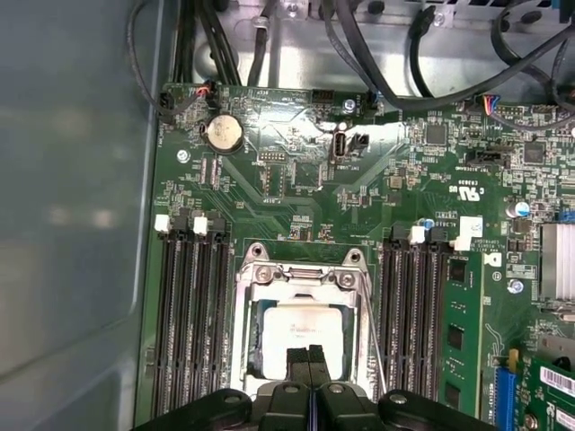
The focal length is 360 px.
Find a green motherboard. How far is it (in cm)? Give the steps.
Pixel: (442, 197)
Endpoints: (148, 255), (541, 259)
Span in pixels = sqrt((541 - 148)**2 + (259 - 255)**2) = 393 px
Actual span ~ 22.5 cm
Distance from the camera = focal length * actual span / span in pixels = 360 * 22.5 / 393 = 20.6 cm
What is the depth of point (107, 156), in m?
0.160
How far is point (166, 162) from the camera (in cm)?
20.6
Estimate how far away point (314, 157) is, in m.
0.207
